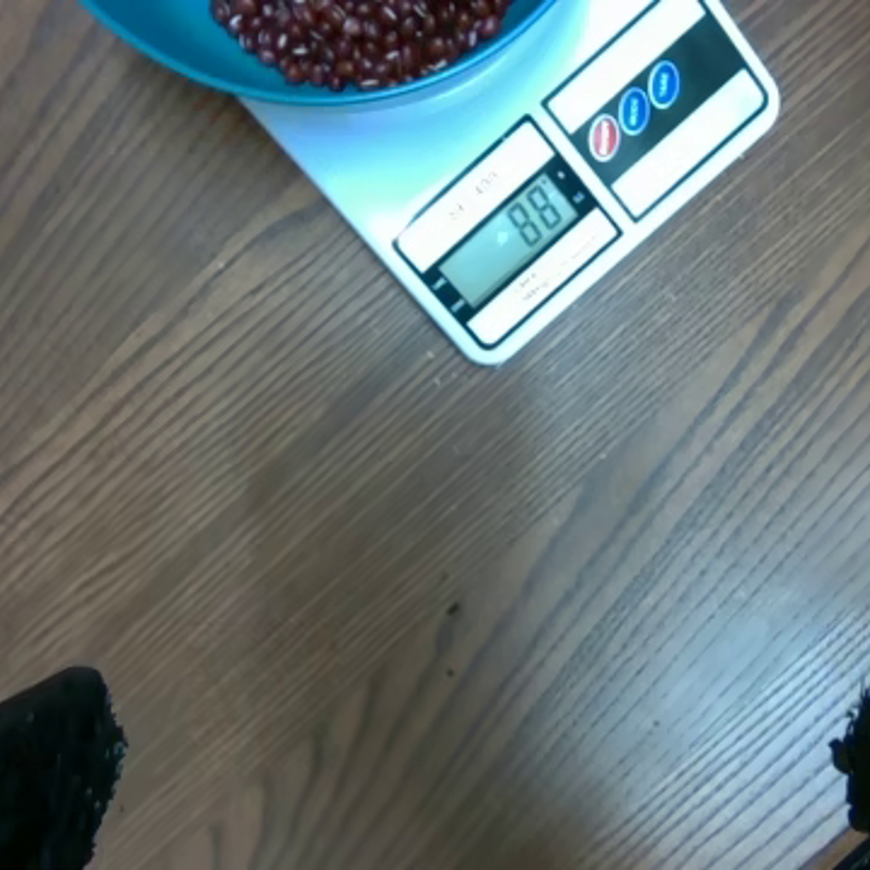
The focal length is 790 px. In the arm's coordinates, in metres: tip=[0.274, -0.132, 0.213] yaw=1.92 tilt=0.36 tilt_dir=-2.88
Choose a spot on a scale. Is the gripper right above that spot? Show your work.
Scale: at (511, 172)
Spot straight below the gripper: (479, 466)
Error right in the image: about 0.010 m
Error up in the image: about 0.110 m
Image right, in the arm's axes = (cos(yaw), sin(yaw)) = (cos(1.92), sin(1.92)) = (-0.342, 0.940)
Image up, in the arm's axes = (-sin(yaw), cos(yaw)) = (-0.940, -0.342)
Move = error right * image right + error up * image up = 0.010 * (-0.342, 0.940) + 0.110 * (-0.940, -0.342) = (-0.107, -0.028) m
New position = tip + move = (0.274, -0.132) + (-0.107, -0.028) = (0.167, -0.160) m
Length of the move = sqrt((-0.107)^2 + (-0.028)^2) = 0.111 m
Lined up (within 0.02 m)? 0.111 >= 0.02, so no
